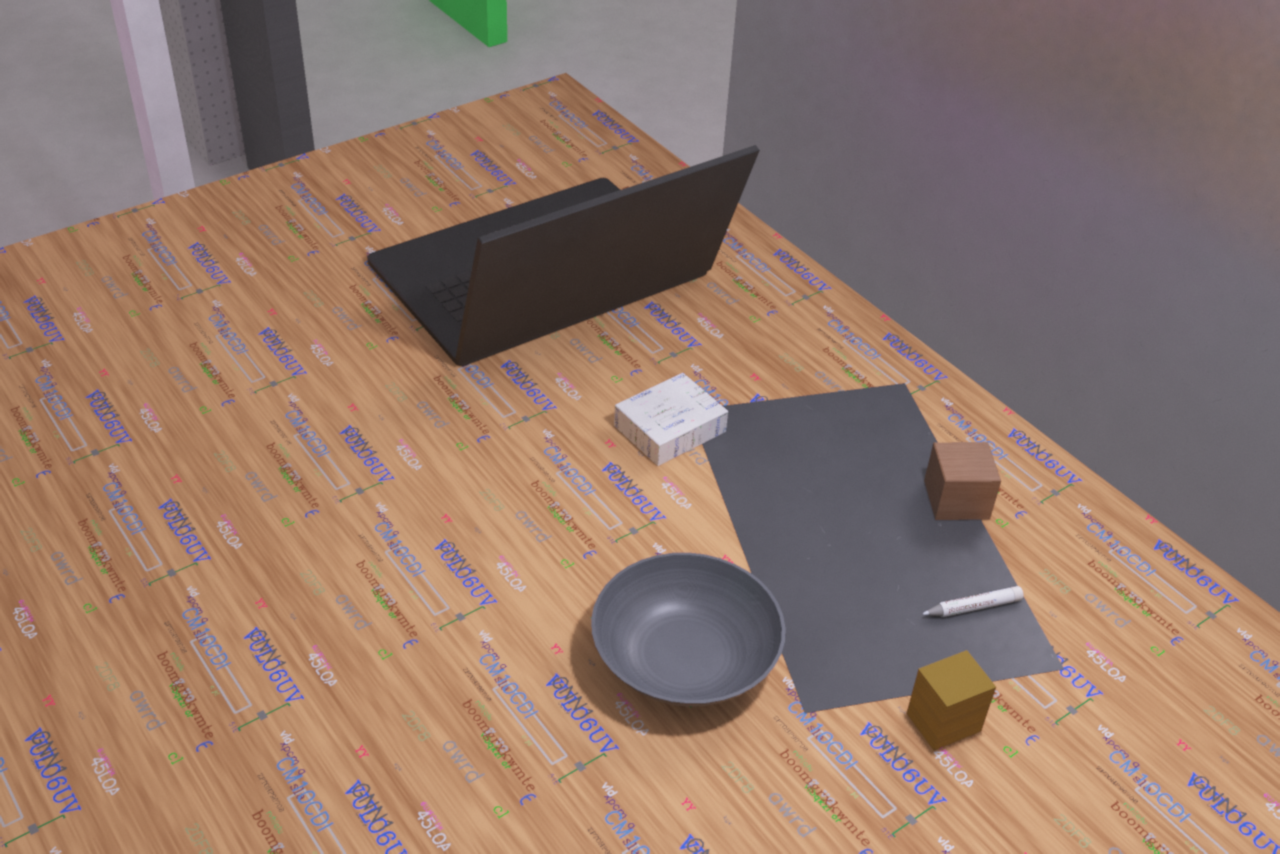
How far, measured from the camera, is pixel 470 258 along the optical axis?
5.333ft

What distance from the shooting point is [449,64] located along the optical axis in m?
3.876

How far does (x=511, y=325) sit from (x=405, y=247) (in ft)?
0.730

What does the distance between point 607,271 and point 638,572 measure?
383 mm

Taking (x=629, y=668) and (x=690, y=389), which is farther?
(x=690, y=389)

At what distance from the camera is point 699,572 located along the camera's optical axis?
1268 millimetres

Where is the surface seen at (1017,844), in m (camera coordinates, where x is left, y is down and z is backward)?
(-0.291, 0.322, -1.112)

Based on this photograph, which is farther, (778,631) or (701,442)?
(701,442)

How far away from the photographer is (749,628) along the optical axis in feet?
4.073

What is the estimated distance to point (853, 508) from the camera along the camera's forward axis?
137.3 cm

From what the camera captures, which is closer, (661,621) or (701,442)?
(661,621)

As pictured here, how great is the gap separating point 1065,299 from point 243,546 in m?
1.047

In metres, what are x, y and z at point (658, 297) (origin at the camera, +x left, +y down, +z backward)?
(-0.021, -0.144, -1.606)

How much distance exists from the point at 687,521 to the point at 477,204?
56.9cm

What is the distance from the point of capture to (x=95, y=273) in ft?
5.236

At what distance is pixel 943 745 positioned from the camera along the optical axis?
1174mm

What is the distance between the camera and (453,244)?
5.394ft
